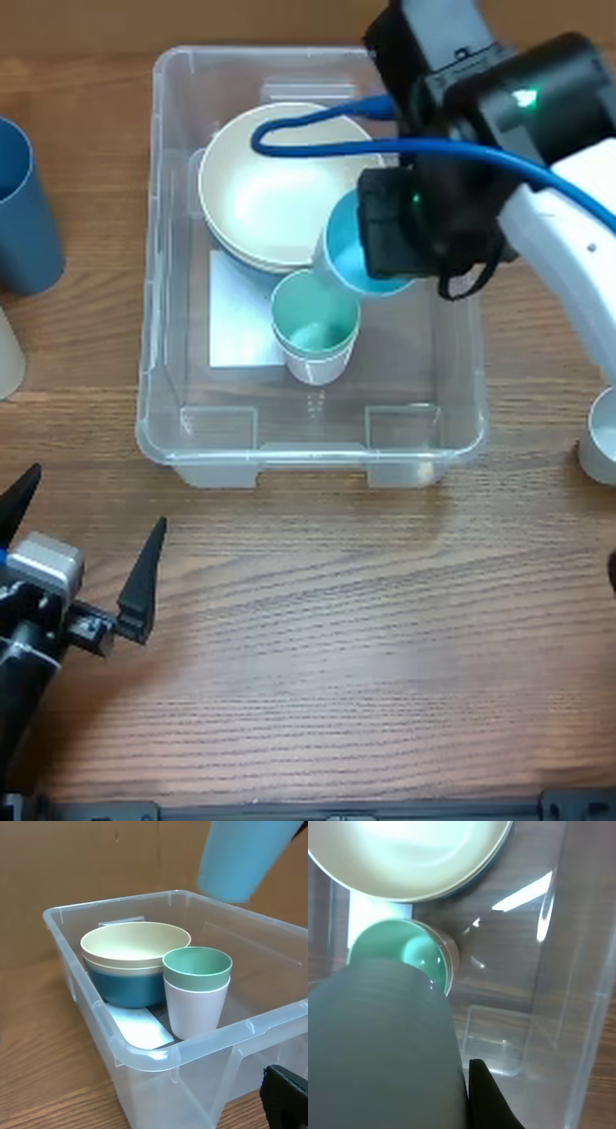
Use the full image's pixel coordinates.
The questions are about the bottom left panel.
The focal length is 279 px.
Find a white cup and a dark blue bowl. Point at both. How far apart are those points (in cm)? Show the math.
White cup: pixel (196, 1013), depth ≈ 30.9 cm
Dark blue bowl: pixel (127, 988), depth ≈ 38.0 cm
Gap in the image plane ≈ 8.1 cm
Depth gap = 38.0 - 30.9 = 7.1 cm
Distance = √(gap in the image plane² + depth gap²) = √(8.1² + 7.1²) = 10.8 cm
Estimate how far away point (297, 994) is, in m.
0.347
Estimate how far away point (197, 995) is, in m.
0.293
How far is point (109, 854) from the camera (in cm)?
57.2
